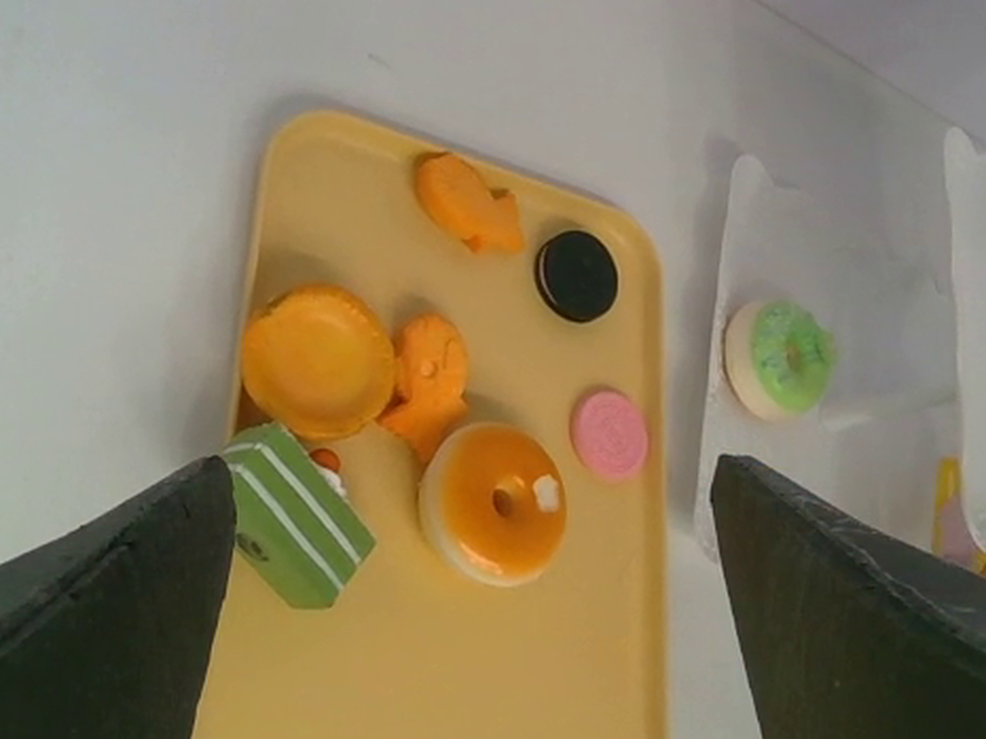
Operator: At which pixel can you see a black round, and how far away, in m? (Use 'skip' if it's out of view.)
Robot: (576, 272), 0.462 meters
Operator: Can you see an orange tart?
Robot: yep
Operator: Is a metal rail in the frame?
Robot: nope
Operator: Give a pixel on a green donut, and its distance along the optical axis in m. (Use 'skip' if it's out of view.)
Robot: (779, 354), 0.501 meters
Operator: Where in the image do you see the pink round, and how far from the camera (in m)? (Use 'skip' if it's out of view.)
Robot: (608, 433), 0.454 meters
